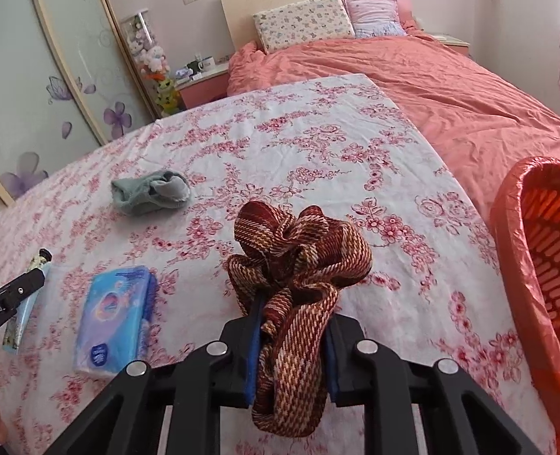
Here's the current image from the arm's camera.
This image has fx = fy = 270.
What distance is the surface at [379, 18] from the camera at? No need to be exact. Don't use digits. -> one hundred forty-three centimetres
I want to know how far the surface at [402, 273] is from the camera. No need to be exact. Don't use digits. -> thirteen centimetres
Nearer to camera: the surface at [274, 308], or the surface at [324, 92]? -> the surface at [274, 308]
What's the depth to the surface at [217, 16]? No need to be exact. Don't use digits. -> one hundred fifty-four centimetres
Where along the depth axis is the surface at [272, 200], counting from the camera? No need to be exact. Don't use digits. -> nineteen centimetres
